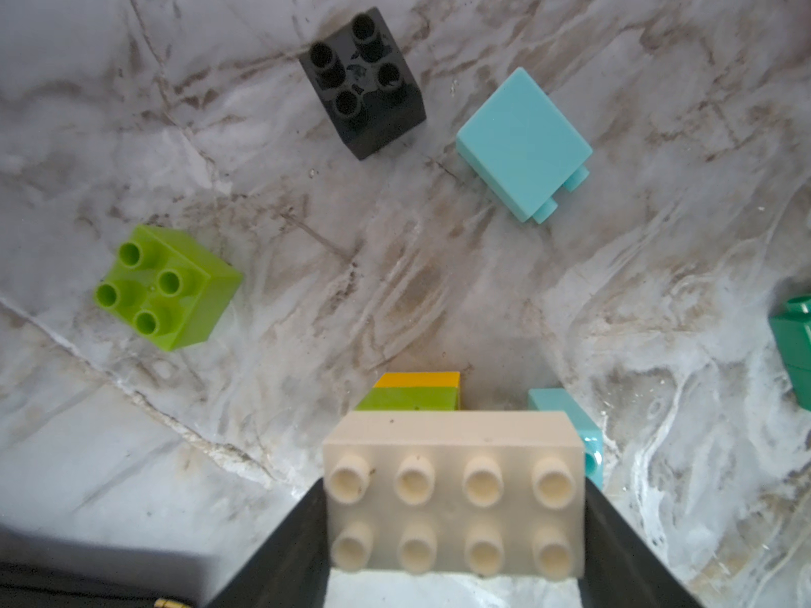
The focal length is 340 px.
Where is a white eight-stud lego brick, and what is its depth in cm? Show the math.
Pixel: (454, 492)
Endpoints: (326, 494), (584, 496)
Apparent size = √((584 − 326)² + (496 − 494)²) = 258 px
Actual size ≈ 6.1 cm
Distance = focal length × actual size / apparent size = 340 × 6.1 / 258 = 8.0 cm
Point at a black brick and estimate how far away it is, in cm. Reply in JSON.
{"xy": [364, 82], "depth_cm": 11.6}
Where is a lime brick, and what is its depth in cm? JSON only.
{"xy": [165, 289], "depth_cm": 11.8}
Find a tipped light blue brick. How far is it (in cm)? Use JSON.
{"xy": [523, 142], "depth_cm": 12.1}
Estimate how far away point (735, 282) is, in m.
0.139
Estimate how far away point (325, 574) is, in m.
0.086
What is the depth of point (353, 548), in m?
0.082
